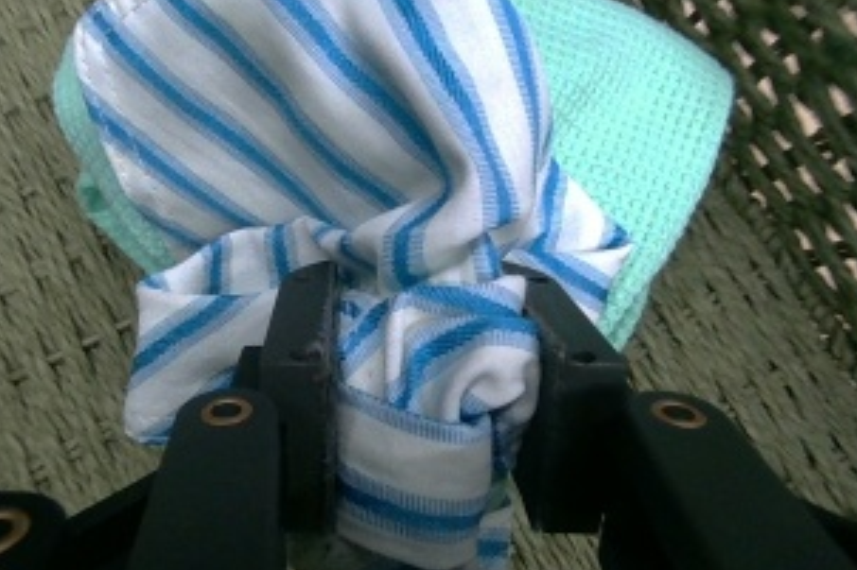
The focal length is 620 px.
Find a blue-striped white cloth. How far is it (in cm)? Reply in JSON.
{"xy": [307, 66], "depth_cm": 9.5}
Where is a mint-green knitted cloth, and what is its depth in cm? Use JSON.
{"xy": [642, 92], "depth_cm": 12.3}
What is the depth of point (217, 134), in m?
0.11
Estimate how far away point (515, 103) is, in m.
0.09
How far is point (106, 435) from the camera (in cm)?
16.9
